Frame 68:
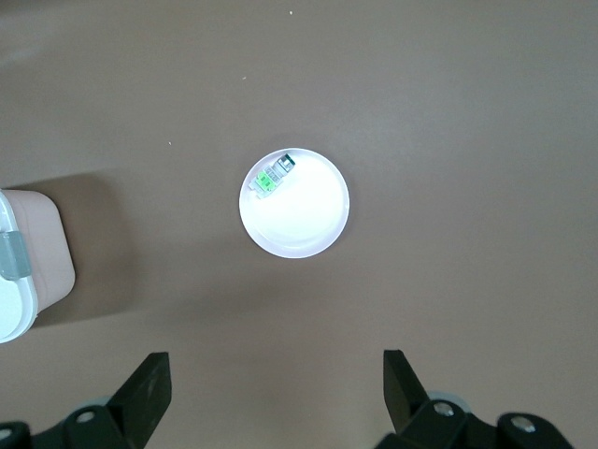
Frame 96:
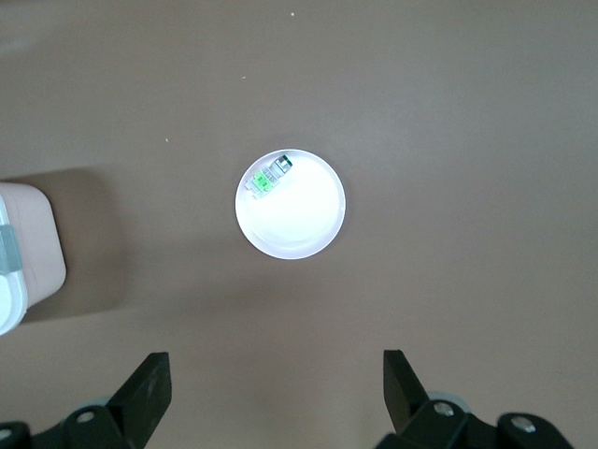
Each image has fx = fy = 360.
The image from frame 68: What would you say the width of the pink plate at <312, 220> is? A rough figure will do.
About 19 cm
